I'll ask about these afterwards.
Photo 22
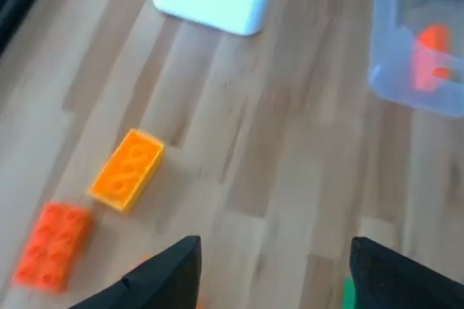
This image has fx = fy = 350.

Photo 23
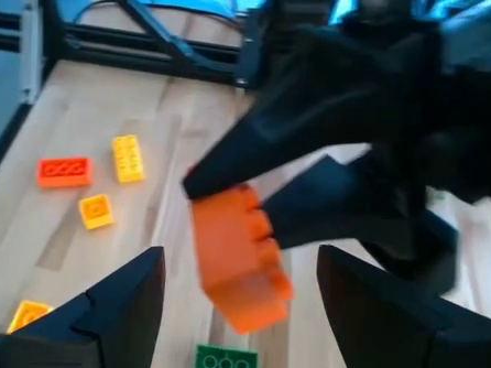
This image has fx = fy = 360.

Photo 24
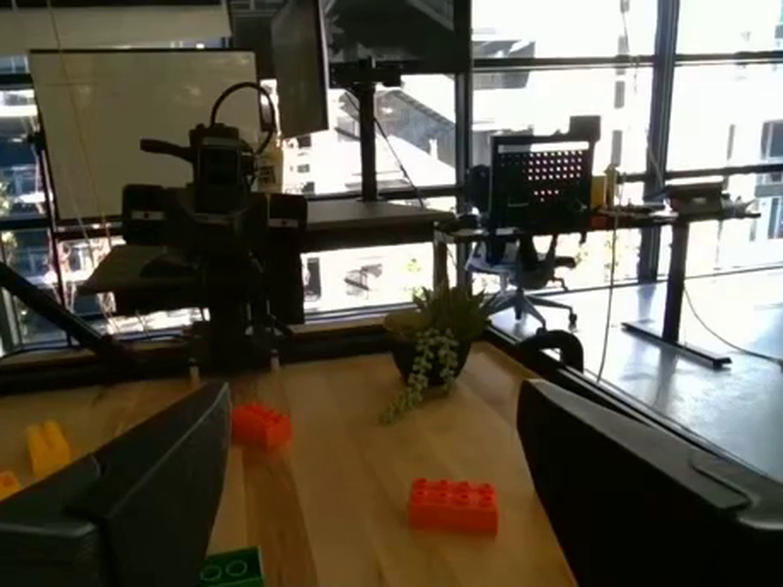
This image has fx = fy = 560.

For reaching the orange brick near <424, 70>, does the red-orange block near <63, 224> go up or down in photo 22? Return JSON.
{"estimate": "up"}
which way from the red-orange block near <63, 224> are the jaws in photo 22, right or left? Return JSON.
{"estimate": "right"}
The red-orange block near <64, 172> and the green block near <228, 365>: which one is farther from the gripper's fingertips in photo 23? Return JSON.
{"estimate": "red-orange block"}
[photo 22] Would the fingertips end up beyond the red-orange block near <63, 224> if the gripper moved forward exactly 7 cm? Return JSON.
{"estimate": false}
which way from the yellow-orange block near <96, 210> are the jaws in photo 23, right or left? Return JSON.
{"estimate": "right"}
